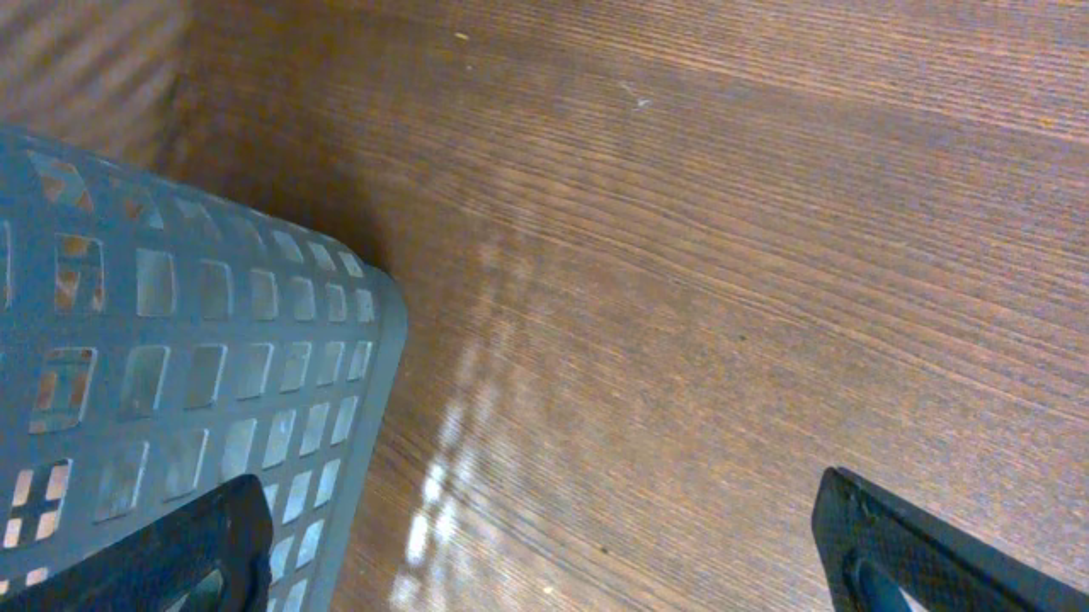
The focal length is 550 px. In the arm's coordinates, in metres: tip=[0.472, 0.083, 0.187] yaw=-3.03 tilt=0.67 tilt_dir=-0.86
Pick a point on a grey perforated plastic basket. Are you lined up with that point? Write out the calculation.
Grey perforated plastic basket: pixel (201, 323)
Going straight down, the gripper lands at: (705, 407)
Offset right in the picture ≈ -0.153 m
Offset up in the picture ≈ 0.035 m
Picture right, in the arm's axes = (cos(yaw), sin(yaw)) = (cos(-3.03), sin(-3.03)) = (-0.994, -0.111)
Picture up, in the arm's axes = (-sin(yaw), cos(yaw)) = (0.111, -0.994)
Move = offset right × picture right + offset up × picture up = -0.153 × (-0.994, -0.111) + 0.035 × (0.111, -0.994) = (0.156, -0.018) m
New position = tip + move = (0.472, 0.083) + (0.156, -0.018) = (0.628, 0.065) m
Length of the move = √(0.156² + (-0.018)²) = 0.157 m
Lined up (within 0.02 m)? 0.157 ≥ 0.02, so no
